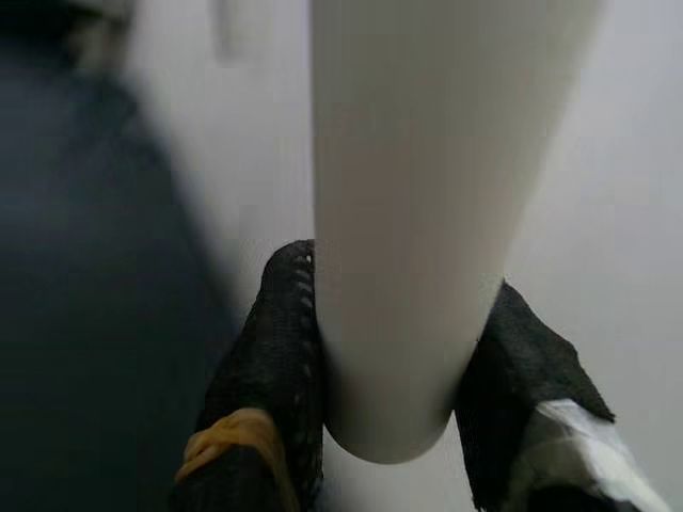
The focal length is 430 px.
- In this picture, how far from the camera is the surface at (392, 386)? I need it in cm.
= 6.5
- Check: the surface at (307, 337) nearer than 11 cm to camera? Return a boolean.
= true
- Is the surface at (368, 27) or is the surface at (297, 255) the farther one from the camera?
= surface at (297, 255)
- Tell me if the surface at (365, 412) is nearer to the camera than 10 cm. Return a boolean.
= true
